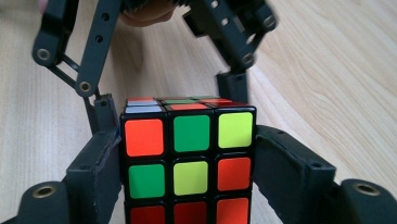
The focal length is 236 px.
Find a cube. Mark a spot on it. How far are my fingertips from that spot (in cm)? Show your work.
Where the fingertips would meet: at (186, 143), depth ≈ 11.2 cm
Cube: at (187, 174), depth ≈ 8.5 cm
Forward = object depth − fingertip depth = 8.5 − 11.2 = -2.7 cm
Right of the fingertips ≈ -0.1 cm
Down from the fingertips ≈ 0.9 cm
Straight-line distance = √(forward² + right² + down²) = √((-2.7)² + (-0.1)² + 0.9²) = 2.8 cm
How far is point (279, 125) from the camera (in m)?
0.19
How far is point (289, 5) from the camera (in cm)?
27.6
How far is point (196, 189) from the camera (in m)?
0.09
